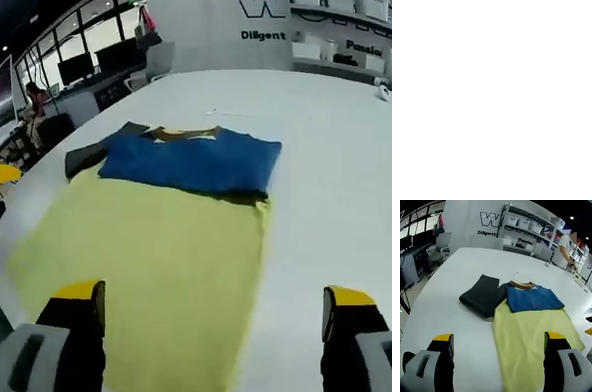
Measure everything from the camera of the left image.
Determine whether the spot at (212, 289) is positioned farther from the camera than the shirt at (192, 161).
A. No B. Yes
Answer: A
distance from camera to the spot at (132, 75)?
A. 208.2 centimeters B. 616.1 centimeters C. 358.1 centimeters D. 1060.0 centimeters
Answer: A
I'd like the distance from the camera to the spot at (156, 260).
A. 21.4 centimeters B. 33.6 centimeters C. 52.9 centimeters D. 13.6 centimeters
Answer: A
